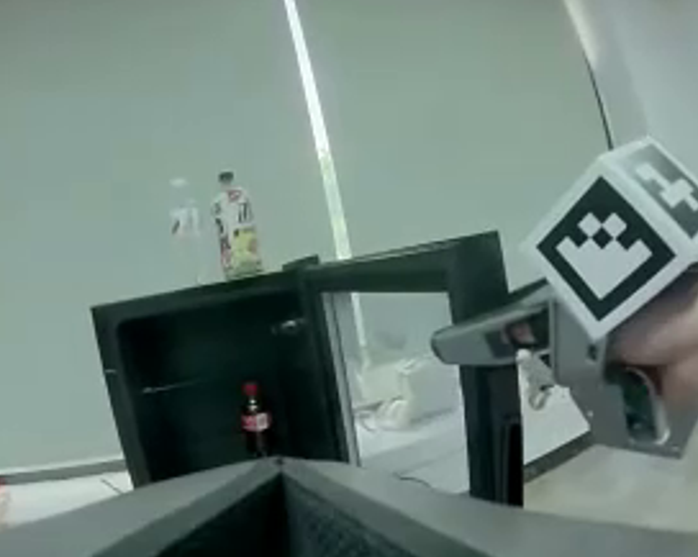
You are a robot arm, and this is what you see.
From where this photo was taken, how far away is the spot at <227, 168> (cm)? Number only. 131.7
How much extra depth does the open fridge at <227, 376> have over the spot at <583, 370> (cm)? Number only. 53.4
If you stretched a string from the spot at <227, 168> straight to the open fridge at <227, 376>, how long would it be (cm)? Number only. 84.8
How much distance lies between the spot at <268, 445> and the spot at <173, 114>, point to point (cm)? Number only. 116.5
